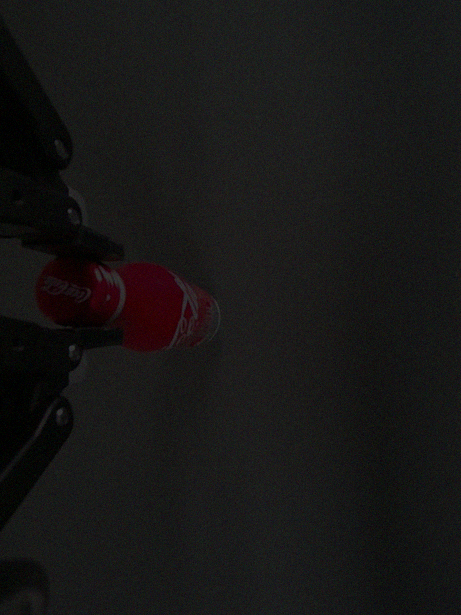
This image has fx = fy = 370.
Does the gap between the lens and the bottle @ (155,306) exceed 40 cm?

no

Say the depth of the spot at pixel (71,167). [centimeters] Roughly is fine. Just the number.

34

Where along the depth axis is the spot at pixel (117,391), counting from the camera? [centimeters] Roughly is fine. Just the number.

33

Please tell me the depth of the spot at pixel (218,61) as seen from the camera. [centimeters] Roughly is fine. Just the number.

33

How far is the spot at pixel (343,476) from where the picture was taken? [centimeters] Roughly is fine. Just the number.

31

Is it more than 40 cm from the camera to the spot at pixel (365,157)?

no

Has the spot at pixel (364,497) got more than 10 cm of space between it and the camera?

yes

